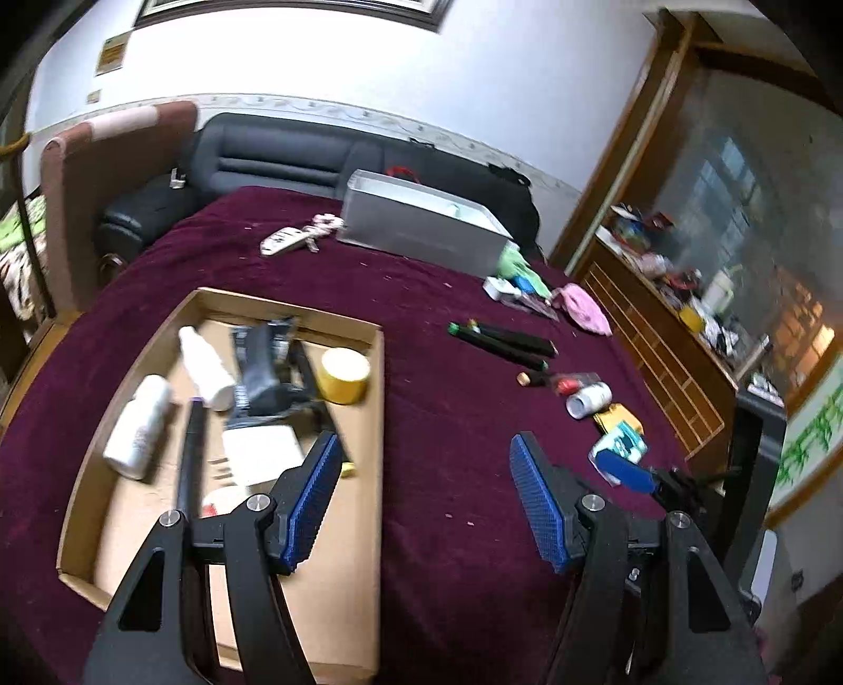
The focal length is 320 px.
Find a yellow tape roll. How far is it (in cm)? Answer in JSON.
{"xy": [345, 375], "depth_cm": 25.3}
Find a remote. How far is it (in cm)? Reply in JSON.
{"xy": [285, 241], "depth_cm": 41.1}
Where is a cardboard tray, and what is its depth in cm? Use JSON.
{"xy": [377, 422], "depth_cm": 22.8}
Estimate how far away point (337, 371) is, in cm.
25.2
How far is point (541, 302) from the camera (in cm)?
56.9
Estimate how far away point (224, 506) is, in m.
0.144
